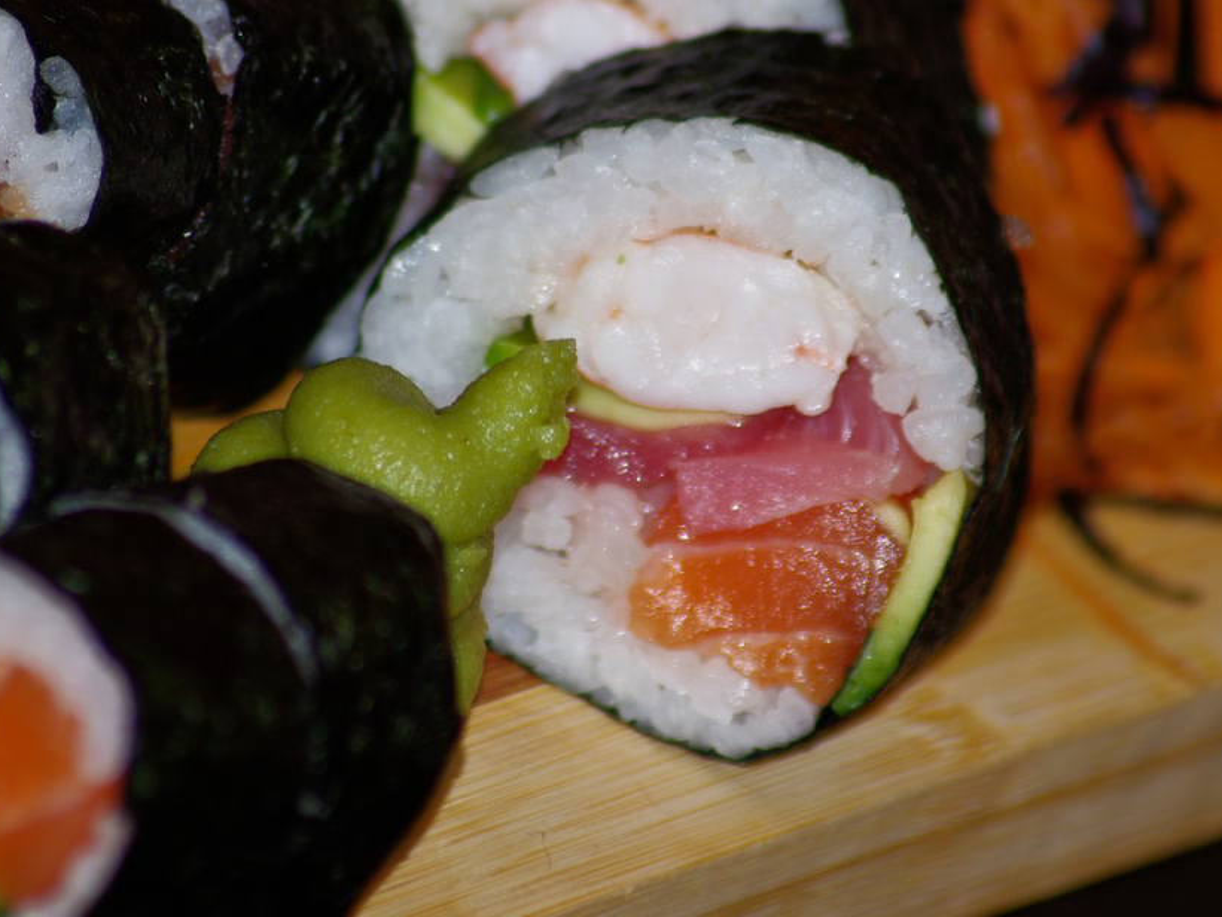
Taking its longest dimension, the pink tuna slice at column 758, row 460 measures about 1 in.
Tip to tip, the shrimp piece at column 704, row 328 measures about 1 in.
